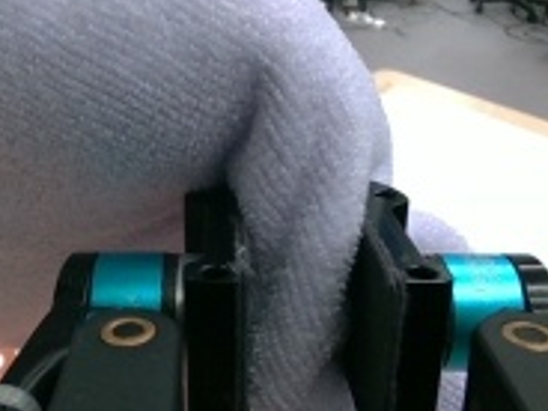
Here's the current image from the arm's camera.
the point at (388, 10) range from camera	140.6 inches
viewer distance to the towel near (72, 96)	4.0 inches
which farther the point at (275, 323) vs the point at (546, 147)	The point at (546, 147)
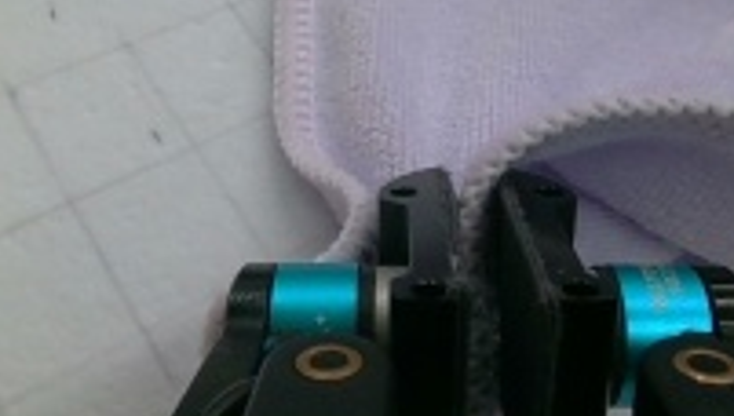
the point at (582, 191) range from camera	4.4 inches
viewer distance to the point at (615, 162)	4.1 inches
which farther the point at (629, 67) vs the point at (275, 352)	The point at (629, 67)
